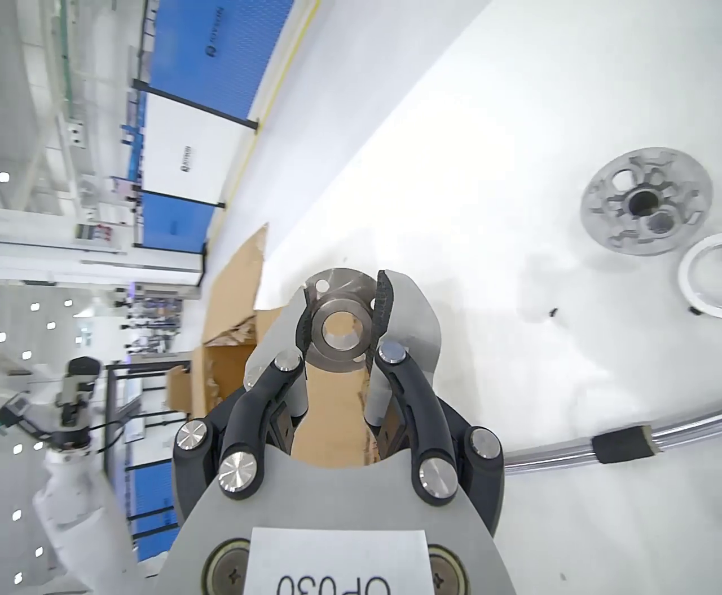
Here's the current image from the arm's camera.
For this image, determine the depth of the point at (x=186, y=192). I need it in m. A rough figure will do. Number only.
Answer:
3.39
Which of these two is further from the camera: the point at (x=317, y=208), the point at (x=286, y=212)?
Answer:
point at (x=286, y=212)
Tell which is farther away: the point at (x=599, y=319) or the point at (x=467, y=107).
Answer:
point at (x=467, y=107)
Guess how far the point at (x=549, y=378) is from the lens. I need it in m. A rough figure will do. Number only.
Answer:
0.21
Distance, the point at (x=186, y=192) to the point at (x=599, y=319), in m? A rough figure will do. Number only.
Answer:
4.11
